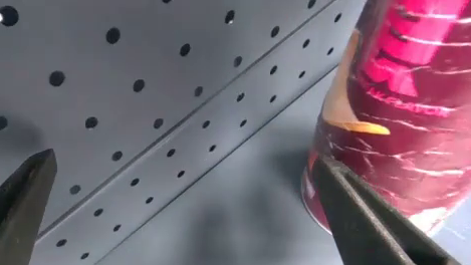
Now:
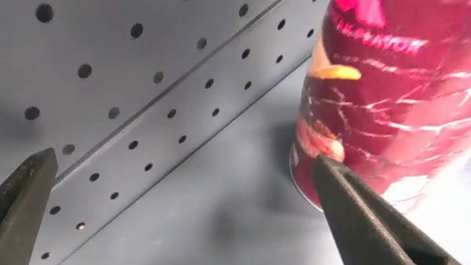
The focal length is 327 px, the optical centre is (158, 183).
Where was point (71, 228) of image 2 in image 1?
[75, 258]
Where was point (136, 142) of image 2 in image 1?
[137, 179]
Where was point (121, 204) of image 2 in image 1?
[122, 235]
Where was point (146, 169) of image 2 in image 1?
[147, 201]
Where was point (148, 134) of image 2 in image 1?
[150, 171]
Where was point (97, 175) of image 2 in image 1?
[101, 209]
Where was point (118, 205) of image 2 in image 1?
[119, 237]
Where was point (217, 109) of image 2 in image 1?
[214, 146]
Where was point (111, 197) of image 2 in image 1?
[114, 229]
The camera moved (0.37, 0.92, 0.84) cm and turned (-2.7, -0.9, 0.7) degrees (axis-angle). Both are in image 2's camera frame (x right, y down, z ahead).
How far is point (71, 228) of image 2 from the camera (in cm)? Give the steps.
Match in image 1: (75, 258)
Lens distortion: small
With the camera's turn undone = (75, 258) rotated by (2.7, 0.9, -0.7) degrees = (82, 243)
Parallax in y = 243 − 228 = 15 px
Pixels from centre = 243 − 183 = 60 px
Depth = (focal length × move down − pixels from centre × move ahead) / parallax = (327 × 0.92 − 60 × 0.84) / 15 = (300.84 − 50.4) / 15 = 250.44 / 15 = 16.7 cm
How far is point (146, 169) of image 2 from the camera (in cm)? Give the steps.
Match in image 1: (147, 201)
Lens distortion: small
With the camera's turn undone = (147, 201) rotated by (2.7, 0.9, -0.7) degrees = (152, 186)
Parallax in y = 186 − 169 = 17 px
Pixels from centre = 186 − 183 = 3 px
Depth = (focal length × move down − pixels from centre × move ahead) / parallax = (327 × 0.92 − 3 × 0.84) / 17 = (300.84 − 2.52) / 17 = 298.32 / 17 = 17.5 cm
